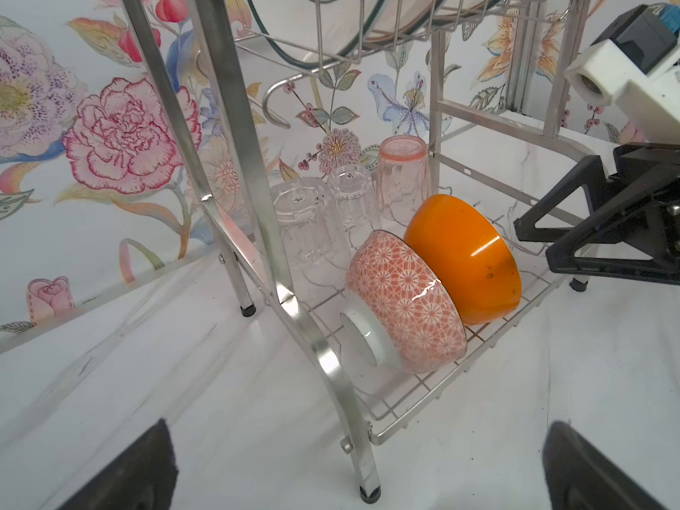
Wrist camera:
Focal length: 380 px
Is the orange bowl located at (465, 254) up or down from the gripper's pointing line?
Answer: down
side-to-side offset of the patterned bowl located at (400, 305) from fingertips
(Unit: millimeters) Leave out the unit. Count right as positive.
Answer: 31
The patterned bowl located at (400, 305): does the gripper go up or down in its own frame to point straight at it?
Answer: down
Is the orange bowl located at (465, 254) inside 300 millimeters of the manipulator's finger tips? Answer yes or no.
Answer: Yes.
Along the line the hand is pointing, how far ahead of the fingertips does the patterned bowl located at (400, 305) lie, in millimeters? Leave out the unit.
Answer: 149
